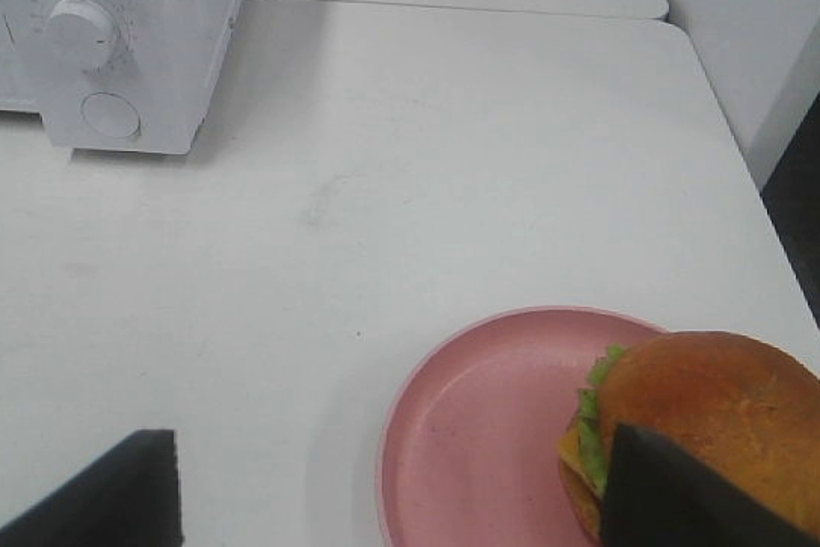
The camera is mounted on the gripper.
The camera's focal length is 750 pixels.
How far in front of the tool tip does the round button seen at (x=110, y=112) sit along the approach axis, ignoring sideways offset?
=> 398 mm.
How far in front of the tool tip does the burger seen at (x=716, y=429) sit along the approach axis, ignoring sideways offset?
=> 129 mm.
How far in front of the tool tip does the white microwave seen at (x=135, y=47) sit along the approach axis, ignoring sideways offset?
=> 374 mm.
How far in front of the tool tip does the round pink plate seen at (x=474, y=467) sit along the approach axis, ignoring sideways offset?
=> 217 mm.
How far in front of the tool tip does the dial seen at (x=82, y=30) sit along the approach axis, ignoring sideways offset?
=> 351 mm.
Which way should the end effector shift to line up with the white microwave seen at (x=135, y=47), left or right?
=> Left.
